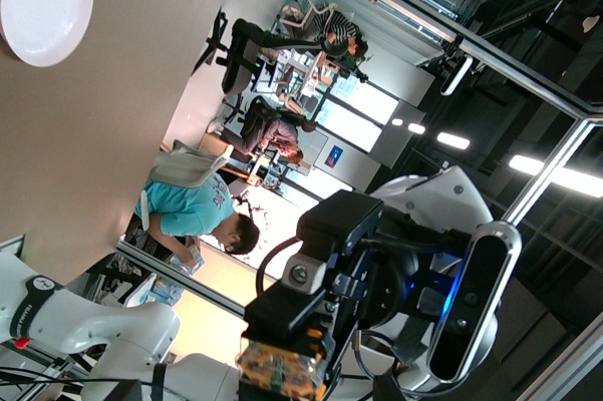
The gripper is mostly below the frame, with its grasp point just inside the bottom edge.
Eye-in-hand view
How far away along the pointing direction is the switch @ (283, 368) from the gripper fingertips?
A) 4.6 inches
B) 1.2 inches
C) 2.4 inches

A

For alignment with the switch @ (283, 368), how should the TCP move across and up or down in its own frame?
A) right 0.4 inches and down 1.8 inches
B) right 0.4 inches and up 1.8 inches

A

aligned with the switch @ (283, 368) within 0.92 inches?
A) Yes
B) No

B

